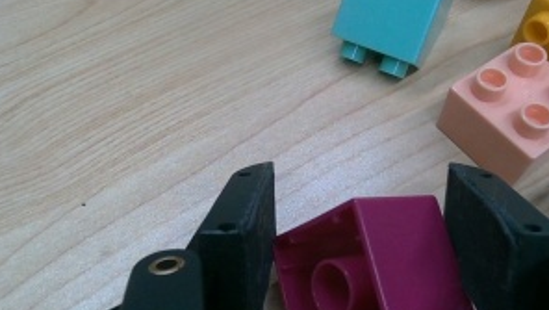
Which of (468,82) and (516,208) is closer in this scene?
(516,208)

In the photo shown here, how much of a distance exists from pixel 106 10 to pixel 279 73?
83mm

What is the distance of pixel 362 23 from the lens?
134 millimetres

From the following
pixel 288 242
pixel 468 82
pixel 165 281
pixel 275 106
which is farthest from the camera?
pixel 275 106

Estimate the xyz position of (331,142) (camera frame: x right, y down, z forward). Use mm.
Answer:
(19, -4, 131)

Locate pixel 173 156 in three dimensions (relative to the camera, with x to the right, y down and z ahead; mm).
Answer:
(-32, 1, 135)

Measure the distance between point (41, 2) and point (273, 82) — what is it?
0.368ft

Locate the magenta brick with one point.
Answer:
(373, 279)

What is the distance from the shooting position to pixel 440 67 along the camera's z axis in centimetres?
14.3

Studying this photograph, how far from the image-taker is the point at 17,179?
0.451ft

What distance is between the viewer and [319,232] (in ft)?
0.277

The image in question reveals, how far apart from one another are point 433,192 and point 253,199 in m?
0.064

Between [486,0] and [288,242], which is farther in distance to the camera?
[486,0]

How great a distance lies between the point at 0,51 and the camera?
17.1 centimetres

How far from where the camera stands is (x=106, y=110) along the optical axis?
149mm

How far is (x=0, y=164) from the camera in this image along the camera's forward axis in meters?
0.142

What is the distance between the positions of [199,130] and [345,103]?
51 mm

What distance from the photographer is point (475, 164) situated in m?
0.121
